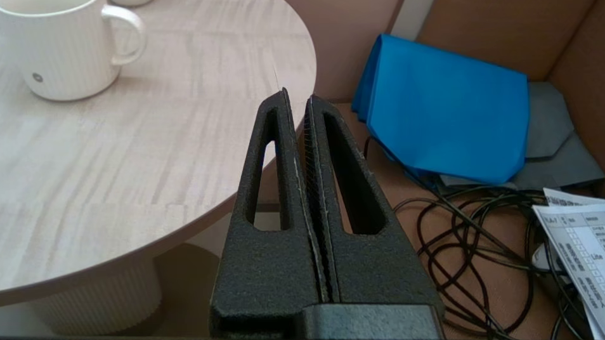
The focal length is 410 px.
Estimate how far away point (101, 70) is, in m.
0.398
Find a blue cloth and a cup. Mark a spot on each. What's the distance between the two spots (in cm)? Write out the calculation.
Blue cloth: at (441, 105), depth ≈ 73.3 cm
Cup: at (66, 52), depth ≈ 36.4 cm
Offset in the image plane ≈ 50.0 cm
Depth offset = 73.3 - 36.4 = 36.9 cm
Straight-line distance = √(offset in the image plane² + depth offset²) = √(50.0² + 36.9²) = 62.1 cm
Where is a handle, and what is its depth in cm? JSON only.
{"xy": [123, 58], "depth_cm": 41.0}
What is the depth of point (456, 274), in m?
0.608
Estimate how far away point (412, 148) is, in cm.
71.5
